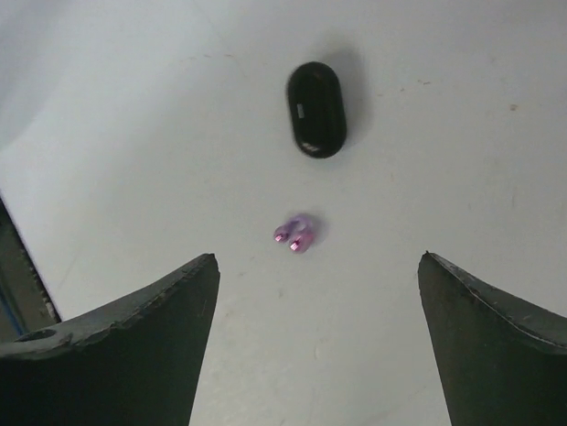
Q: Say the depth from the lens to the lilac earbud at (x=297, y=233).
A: 29.6 cm.
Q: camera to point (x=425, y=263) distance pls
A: 13.7 cm.
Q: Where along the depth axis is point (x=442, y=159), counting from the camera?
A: 25.4 cm.
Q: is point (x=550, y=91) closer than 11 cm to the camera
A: No.
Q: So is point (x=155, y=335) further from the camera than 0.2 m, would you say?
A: No.
